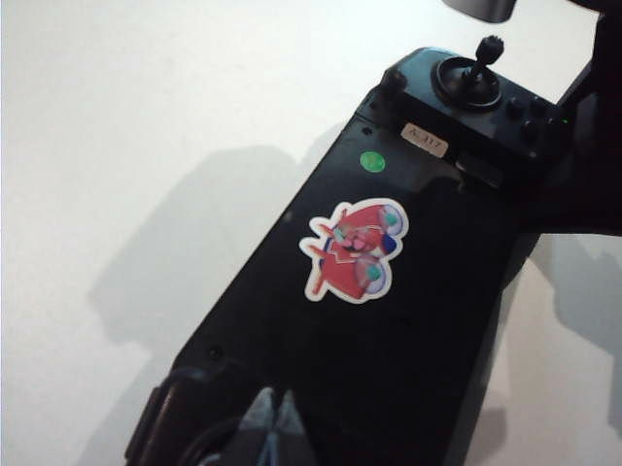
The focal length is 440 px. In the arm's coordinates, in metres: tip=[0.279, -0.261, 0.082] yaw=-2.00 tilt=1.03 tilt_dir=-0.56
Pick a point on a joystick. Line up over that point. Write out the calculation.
Joystick: pixel (465, 82)
Going straight down, the gripper lands at: (251, 434)
Gap right in the image ~ 0.073 m
Gap up in the image ~ 0.134 m
Image right, in the arm's axes = (cos(yaw), sin(yaw)) = (cos(-2.00), sin(-2.00)) = (-0.416, -0.909)
Image up, in the arm's axes = (-sin(yaw), cos(yaw)) = (0.909, -0.416)
Move = gap right * image right + gap up * image up = 0.073 * (-0.416, -0.909) + 0.134 * (0.909, -0.416) = (0.091, -0.122) m
Goal = tip + move = (0.279, -0.261) + (0.091, -0.122) = (0.370, -0.383) m
Length of the move = sqrt(0.091**2 + (-0.122)**2) = 0.152 m
Lined up already (within 0.02 m)? 0.152 >= 0.02, so no
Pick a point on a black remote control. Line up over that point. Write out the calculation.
Black remote control: pixel (360, 310)
Going straight down, the gripper lands at: (251, 434)
Gap right in the image ~ 0.029 m
Gap up in the image ~ 0.035 m
Image right, in the arm's axes = (cos(yaw), sin(yaw)) = (cos(-2.00), sin(-2.00)) = (-0.416, -0.909)
Image up, in the arm's axes = (-sin(yaw), cos(yaw)) = (0.909, -0.416)
Move = gap right * image right + gap up * image up = 0.029 * (-0.416, -0.909) + 0.035 * (0.909, -0.416) = (0.020, -0.041) m
Goal = tip + move = (0.279, -0.261) + (0.020, -0.041) = (0.299, -0.302) m
Length of the move = sqrt(0.020**2 + (-0.041)**2) = 0.046 m
Lined up already (within 0.02 m)? 0.046 >= 0.02, so no
